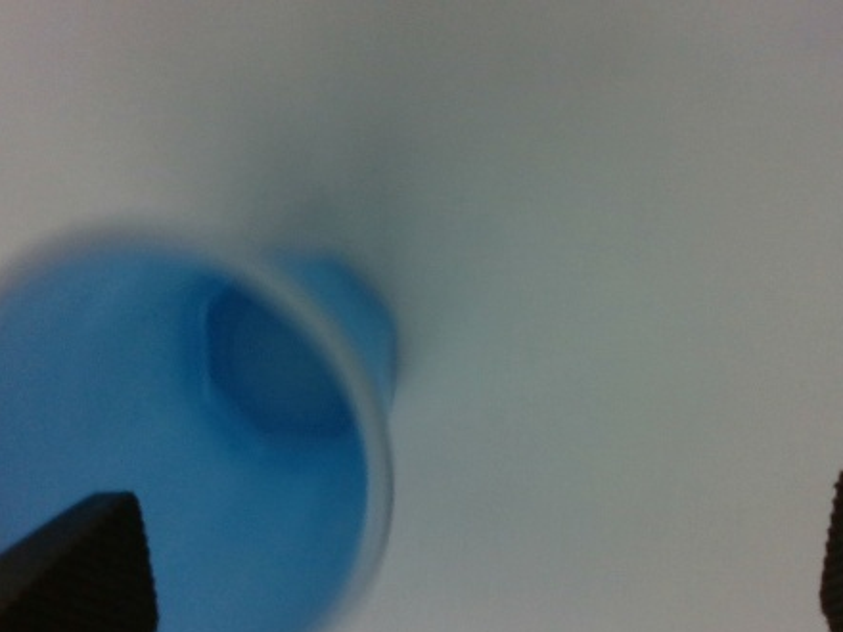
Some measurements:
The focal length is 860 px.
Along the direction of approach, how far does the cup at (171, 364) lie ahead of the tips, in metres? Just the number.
0.077
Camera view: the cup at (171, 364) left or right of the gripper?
left
